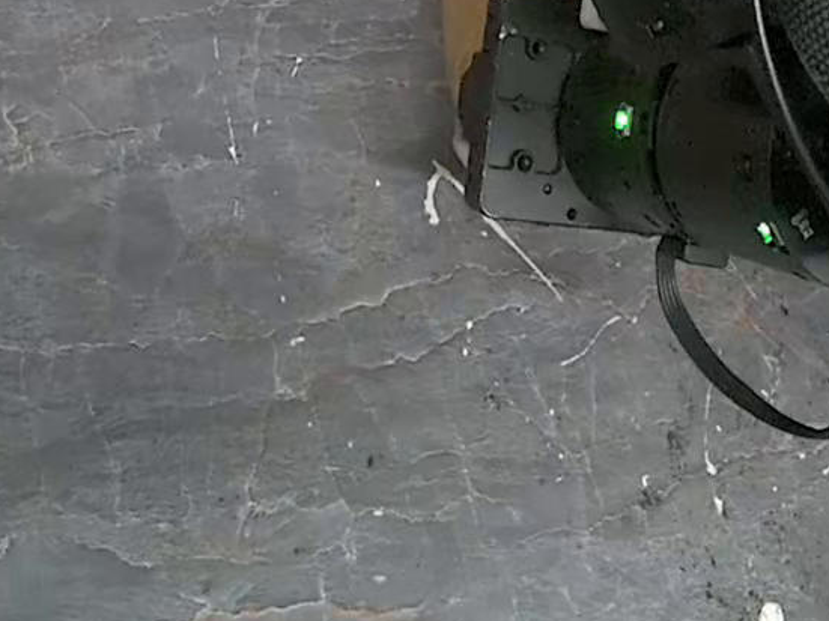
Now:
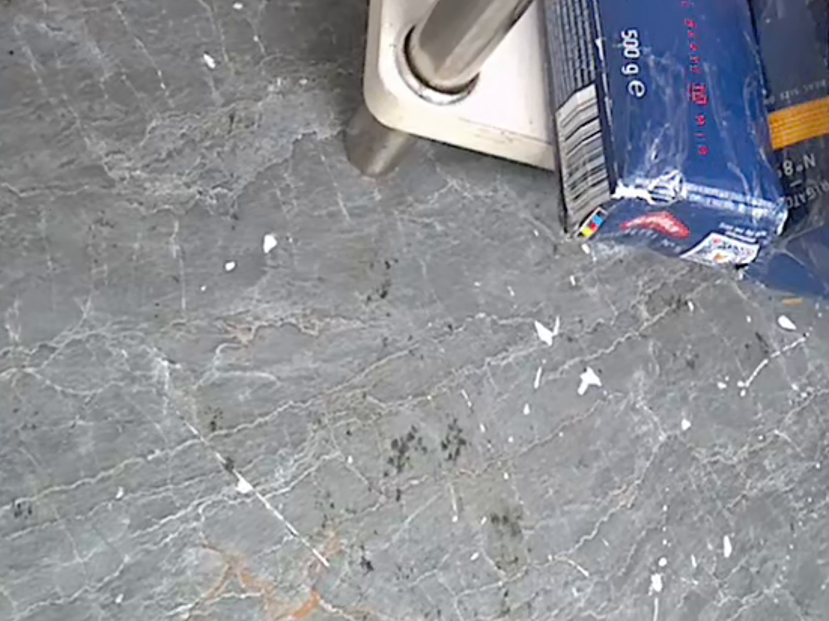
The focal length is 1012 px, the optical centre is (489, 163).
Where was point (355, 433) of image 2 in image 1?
hidden
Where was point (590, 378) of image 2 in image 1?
out of view
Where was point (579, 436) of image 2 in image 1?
out of view
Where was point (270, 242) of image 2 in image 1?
hidden
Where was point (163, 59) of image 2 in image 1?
out of view
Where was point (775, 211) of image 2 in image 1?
out of view
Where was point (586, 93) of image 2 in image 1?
out of view
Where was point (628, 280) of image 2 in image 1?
out of view
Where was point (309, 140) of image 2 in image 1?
hidden
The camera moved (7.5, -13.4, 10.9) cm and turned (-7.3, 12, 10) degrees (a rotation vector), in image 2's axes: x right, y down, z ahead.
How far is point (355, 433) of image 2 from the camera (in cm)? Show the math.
Same point in image 1: hidden, so can't triangulate
Depth: about 34.4 cm
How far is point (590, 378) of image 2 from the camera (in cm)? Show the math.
Same point in image 1: out of view, so can't triangulate
Depth: about 39.6 cm
